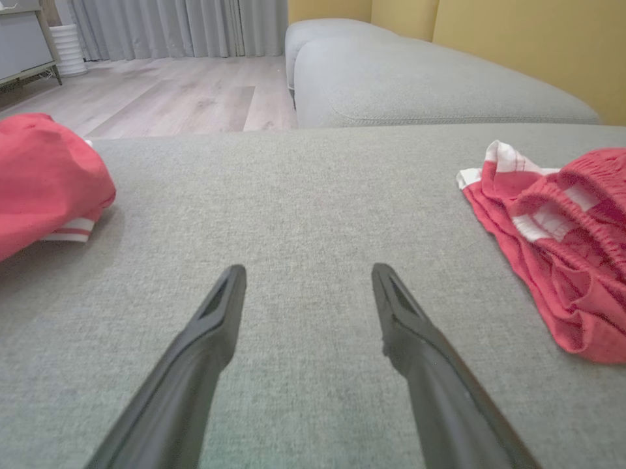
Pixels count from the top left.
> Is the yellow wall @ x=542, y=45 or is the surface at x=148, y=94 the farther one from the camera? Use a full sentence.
Between the yellow wall @ x=542, y=45 and the surface at x=148, y=94, the greater distance from the camera belongs to the surface at x=148, y=94.
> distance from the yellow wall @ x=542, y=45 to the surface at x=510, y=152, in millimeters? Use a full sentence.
Between the yellow wall @ x=542, y=45 and the surface at x=510, y=152, the distance is 876mm.
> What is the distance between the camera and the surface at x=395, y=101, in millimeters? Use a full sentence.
In camera coordinates, the surface at x=395, y=101 has a depth of 593mm.
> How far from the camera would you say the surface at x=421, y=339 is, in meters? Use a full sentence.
Along the camera's viewing axis, the surface at x=421, y=339 is 0.08m out.
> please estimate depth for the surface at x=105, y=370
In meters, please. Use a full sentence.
The depth of the surface at x=105, y=370 is 0.14m.
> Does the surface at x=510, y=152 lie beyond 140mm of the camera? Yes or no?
yes
